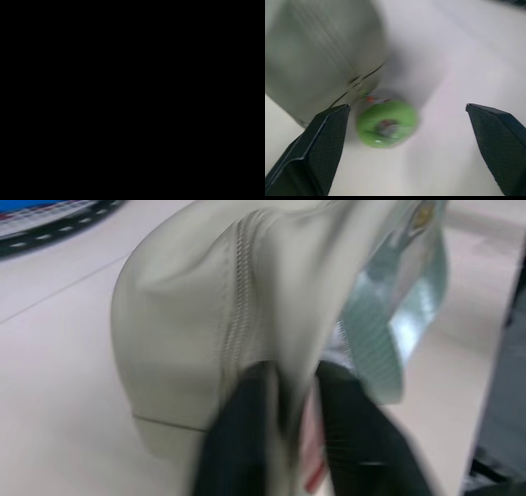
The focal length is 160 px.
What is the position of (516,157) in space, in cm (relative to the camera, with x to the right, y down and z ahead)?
(4.7, 2.3, 6.2)

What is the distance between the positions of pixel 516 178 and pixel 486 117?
3.0cm

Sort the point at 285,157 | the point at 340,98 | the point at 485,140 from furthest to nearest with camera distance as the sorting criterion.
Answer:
the point at 340,98, the point at 485,140, the point at 285,157

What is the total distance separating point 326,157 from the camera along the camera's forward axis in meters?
0.068

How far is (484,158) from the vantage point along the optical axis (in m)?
0.082

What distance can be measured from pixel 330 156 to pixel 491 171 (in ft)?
0.247

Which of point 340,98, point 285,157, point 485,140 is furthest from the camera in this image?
point 340,98

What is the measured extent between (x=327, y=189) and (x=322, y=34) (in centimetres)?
8.7

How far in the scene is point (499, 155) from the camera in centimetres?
7.1

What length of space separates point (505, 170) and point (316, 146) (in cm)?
7.8

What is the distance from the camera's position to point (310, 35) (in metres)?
0.099

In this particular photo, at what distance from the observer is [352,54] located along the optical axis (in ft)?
0.385

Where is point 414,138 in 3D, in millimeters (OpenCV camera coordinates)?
(23, 45, 176)

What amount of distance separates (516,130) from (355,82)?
115 millimetres

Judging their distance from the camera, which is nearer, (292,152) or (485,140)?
(292,152)

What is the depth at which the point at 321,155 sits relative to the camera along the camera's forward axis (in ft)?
0.211

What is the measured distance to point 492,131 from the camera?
77mm

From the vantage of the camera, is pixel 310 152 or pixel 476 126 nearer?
pixel 310 152

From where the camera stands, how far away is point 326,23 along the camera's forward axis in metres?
0.100

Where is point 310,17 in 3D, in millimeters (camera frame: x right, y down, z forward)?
(-49, -47, 95)

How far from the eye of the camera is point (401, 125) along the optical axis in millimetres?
177

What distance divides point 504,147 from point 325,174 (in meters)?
0.076
